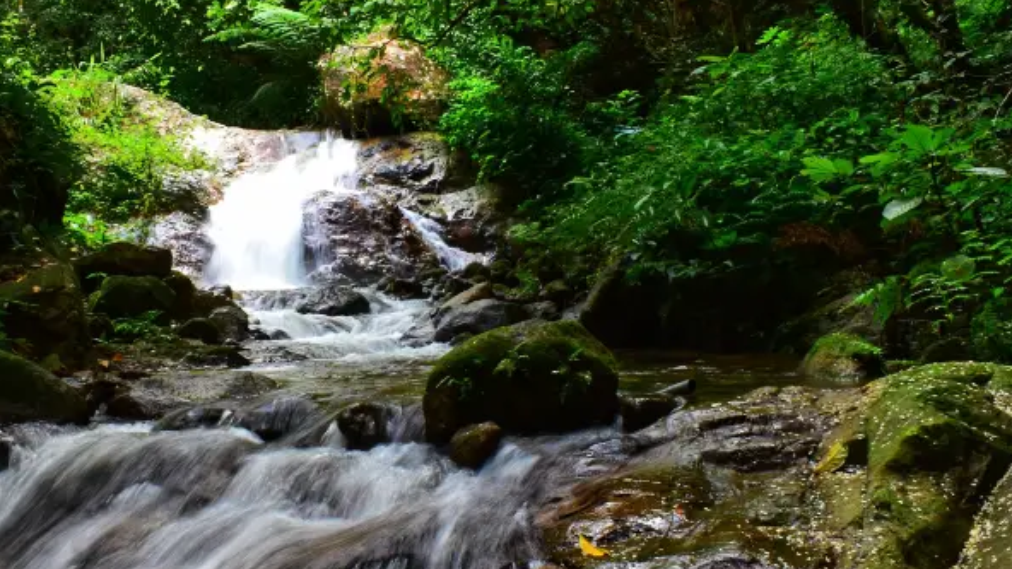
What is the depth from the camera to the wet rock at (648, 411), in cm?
510.5
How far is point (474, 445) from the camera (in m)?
5.00
